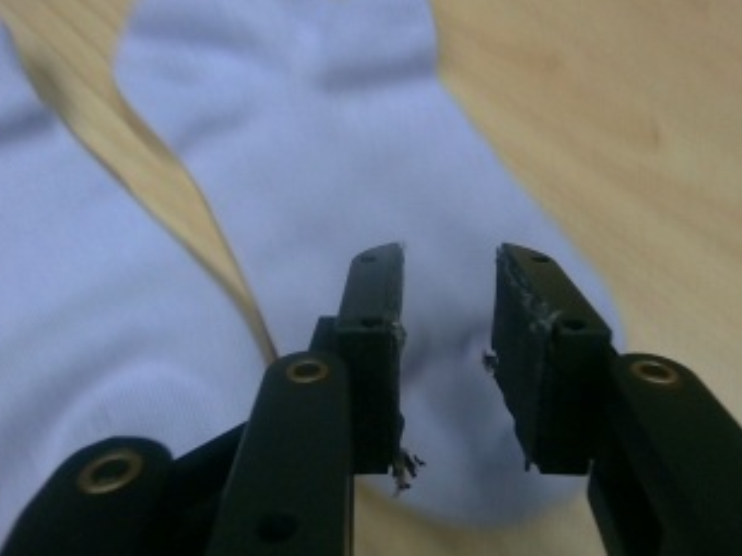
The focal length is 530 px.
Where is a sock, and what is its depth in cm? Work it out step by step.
Position in the image: (278, 80)
Opposite edges: (259, 300), (495, 159)
Span in pixels = √((495 - 259)² + (300 - 159)²) = 275 px
Physical span ≈ 8.1 cm
Depth = focal length · physical span / span in pixels = 530 · 8.1 / 275 = 15.6 cm
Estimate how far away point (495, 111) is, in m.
0.168
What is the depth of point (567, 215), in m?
0.156
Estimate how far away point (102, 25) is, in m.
0.169
